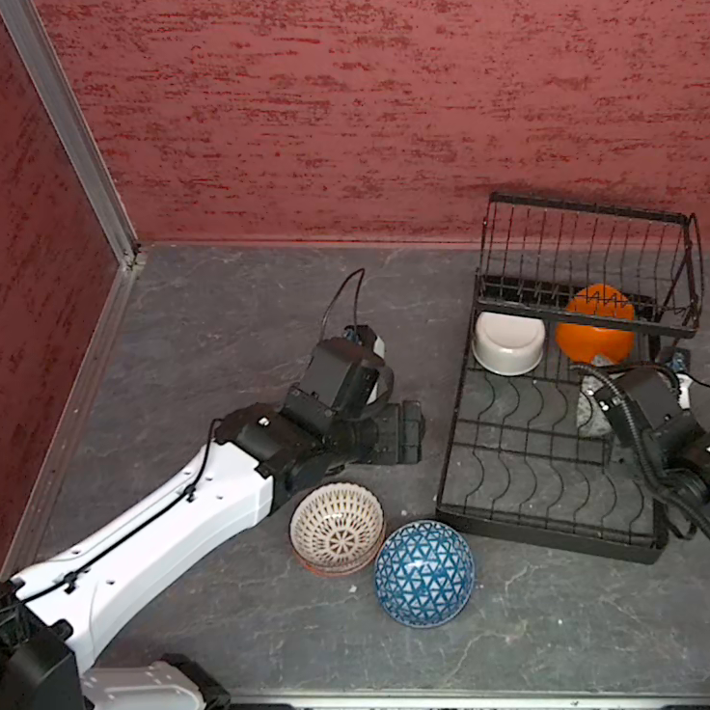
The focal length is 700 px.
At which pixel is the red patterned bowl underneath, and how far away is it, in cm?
(320, 568), 81.8 cm
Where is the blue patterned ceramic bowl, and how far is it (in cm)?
(424, 572), 84.3 cm
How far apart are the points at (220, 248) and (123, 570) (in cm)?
85.1
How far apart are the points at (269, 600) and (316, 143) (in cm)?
66.5
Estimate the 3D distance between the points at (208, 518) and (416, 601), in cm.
39.5
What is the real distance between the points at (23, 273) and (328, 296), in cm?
44.7
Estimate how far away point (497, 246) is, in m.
0.96
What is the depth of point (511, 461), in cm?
96.9
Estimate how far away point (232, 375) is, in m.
1.07
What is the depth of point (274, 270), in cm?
120.5
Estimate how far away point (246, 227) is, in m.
1.25
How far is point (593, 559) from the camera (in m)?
0.88
